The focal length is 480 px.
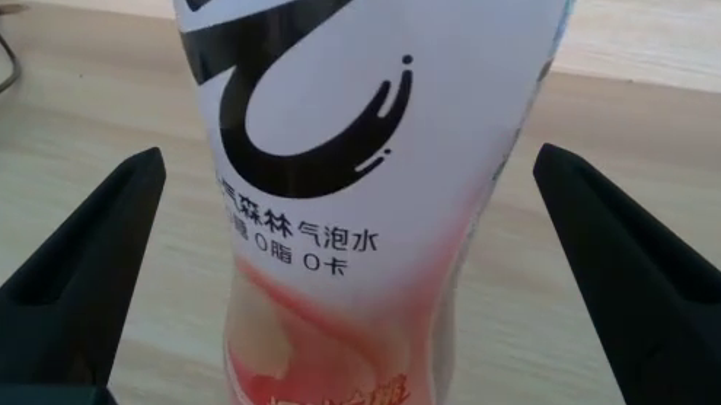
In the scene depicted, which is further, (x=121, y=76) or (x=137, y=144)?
(x=121, y=76)

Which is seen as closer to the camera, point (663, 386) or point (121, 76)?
point (663, 386)

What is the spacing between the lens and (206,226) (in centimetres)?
23.5

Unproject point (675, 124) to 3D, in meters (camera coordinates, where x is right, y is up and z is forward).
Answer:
(0.222, 0.056, 0.351)

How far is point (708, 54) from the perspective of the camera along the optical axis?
36.9 centimetres

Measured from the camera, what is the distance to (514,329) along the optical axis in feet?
0.664

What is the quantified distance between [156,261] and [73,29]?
0.375m

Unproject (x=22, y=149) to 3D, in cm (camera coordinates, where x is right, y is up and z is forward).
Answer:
(-21.2, 3.3, 27.8)

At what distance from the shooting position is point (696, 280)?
0.283 feet

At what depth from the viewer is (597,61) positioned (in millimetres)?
392

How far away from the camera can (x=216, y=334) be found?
186 millimetres

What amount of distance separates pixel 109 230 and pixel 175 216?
16.0 centimetres

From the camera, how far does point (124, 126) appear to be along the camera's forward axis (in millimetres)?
308

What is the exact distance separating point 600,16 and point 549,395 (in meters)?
0.305

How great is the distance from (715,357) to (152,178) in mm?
108

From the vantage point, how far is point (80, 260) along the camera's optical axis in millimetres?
82

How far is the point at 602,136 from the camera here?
337 mm

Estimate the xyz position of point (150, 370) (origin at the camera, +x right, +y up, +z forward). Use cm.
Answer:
(-7.7, -6.2, 17.1)

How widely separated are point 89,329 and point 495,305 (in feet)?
0.561

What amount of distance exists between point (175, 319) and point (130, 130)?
168 millimetres

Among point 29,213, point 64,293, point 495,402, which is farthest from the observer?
point 29,213

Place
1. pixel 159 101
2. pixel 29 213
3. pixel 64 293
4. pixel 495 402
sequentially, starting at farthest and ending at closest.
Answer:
pixel 159 101, pixel 29 213, pixel 495 402, pixel 64 293

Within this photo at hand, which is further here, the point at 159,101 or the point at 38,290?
the point at 159,101
